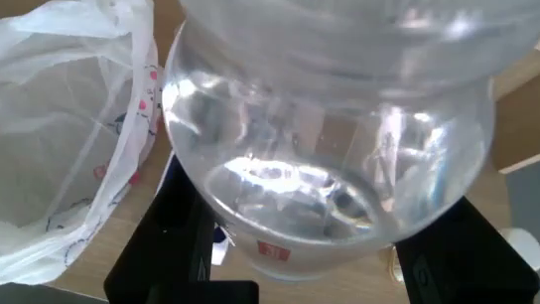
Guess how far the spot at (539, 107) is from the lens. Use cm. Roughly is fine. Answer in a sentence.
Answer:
The spot at (539, 107) appears at a camera distance of 43 cm.
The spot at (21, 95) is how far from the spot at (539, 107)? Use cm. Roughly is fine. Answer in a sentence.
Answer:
The distance of the spot at (539, 107) from the spot at (21, 95) is about 66 cm.
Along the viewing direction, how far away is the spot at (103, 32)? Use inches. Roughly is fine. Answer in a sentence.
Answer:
Along the camera's viewing axis, the spot at (103, 32) is 15 in out.
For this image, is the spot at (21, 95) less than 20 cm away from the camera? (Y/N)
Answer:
N
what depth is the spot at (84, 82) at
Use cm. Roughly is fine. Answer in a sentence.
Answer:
The spot at (84, 82) sits 41 cm from the camera.
